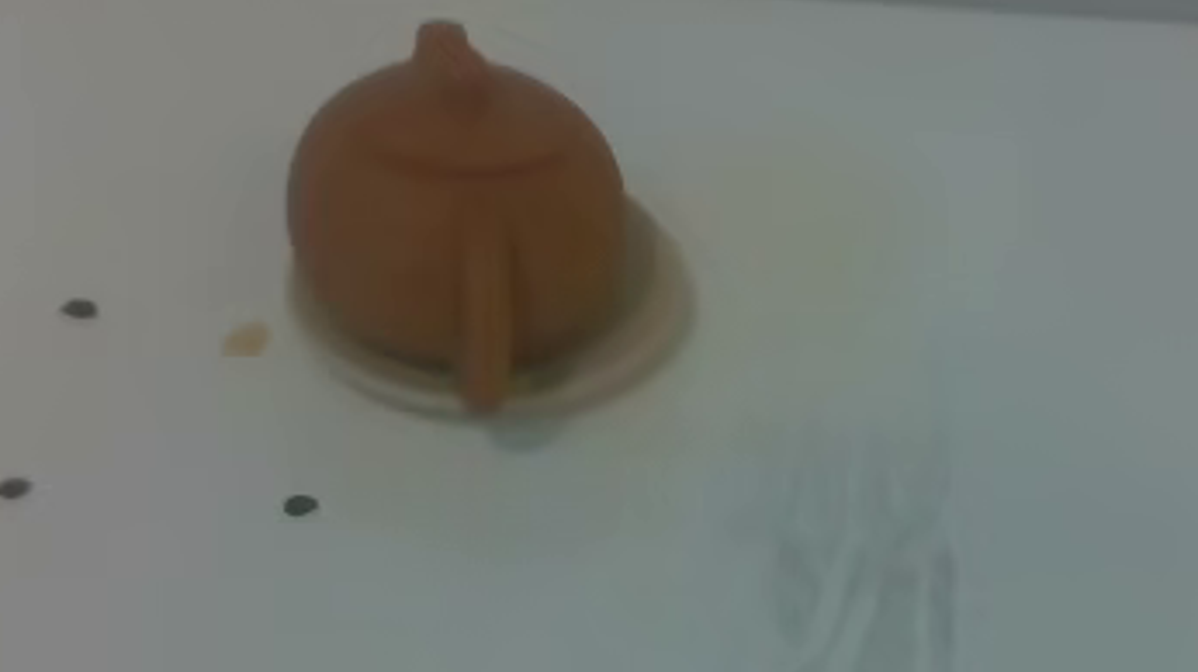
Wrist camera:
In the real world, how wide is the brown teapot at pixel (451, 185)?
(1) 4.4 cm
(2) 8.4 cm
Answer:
(2)
